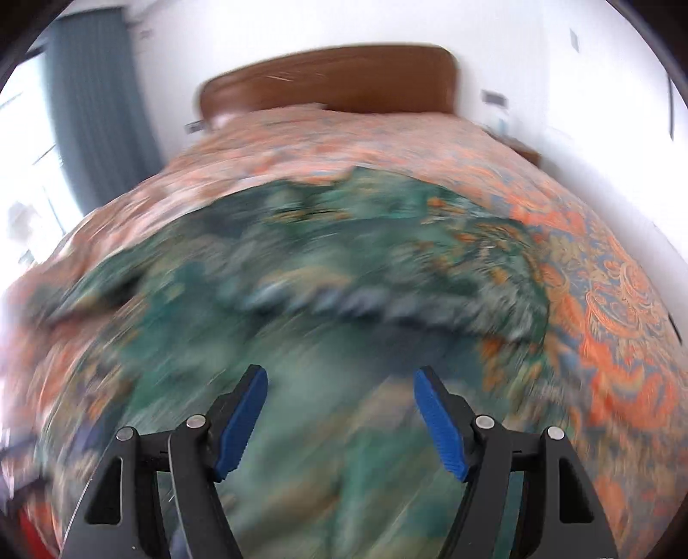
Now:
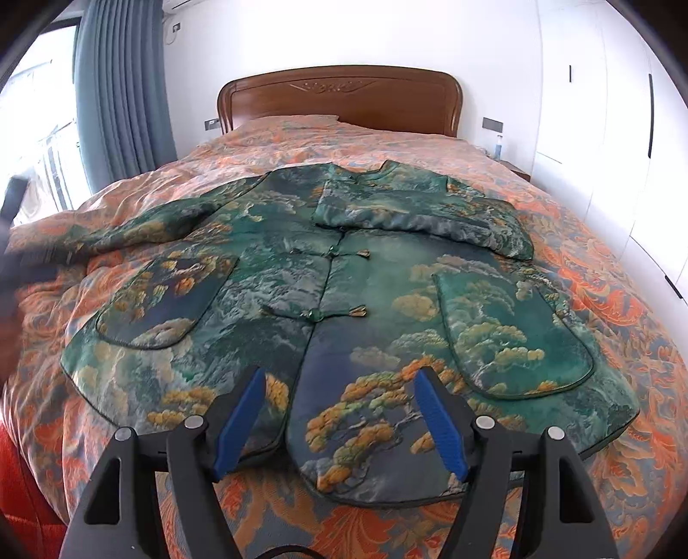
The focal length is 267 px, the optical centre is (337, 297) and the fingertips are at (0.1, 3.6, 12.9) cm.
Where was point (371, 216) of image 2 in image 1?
[289, 297]
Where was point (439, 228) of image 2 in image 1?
[395, 309]
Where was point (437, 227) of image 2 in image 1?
[391, 308]
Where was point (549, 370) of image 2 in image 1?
out of view
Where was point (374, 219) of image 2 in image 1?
[292, 305]
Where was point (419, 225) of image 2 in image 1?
[360, 308]
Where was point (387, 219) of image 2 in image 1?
[311, 303]
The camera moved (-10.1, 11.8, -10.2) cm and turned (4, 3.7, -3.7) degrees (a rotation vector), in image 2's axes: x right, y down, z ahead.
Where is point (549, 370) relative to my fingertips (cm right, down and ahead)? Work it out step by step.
In image 1: out of view, so can't triangulate
Depth ≈ 15.8 cm
Right of the camera ≈ 17.0 cm
Down from the camera ≈ 5.9 cm
From the fingertips = (right, down, depth) - fingertips = (17.0, 5.9, 15.8) - (0.1, 3.6, 12.9) = (16.9, 2.3, 2.9) cm
Between the fingers? no
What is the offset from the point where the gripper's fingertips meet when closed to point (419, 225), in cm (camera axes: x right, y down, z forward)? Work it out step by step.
In image 1: (360, 308)
Lens distortion: small
Corrected for the turn = (360, 308) rotated by (-4, -3.7, 3.7) degrees = (341, 328)
Shift in y = 328 - 225 = 103 px
Pixels from centre = 328 - 297 = 31 px
Depth = (focal length * move down - pixels from centre * move ahead) / shift = (267 * 11.8 - 31 * (-10.2)) / 103 = (3150.6 - (-316.2)) / 103 = 3466.8 / 103 = 33.7 cm
Right of the camera ≈ 11.0 cm
Down from the camera ≈ -9.8 cm
From the fingertips = (right, down, depth) - fingertips = (11.0, -9.8, 33.7) - (0.1, 3.6, 12.9) = (10.9, -13.4, 20.8) cm
Between the fingers? no
